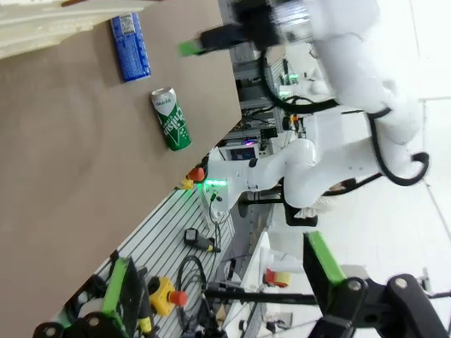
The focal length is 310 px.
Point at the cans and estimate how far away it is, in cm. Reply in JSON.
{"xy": [172, 119], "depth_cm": 64.0}
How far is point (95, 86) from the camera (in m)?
0.47
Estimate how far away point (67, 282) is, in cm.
40.6
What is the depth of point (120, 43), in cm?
50.8
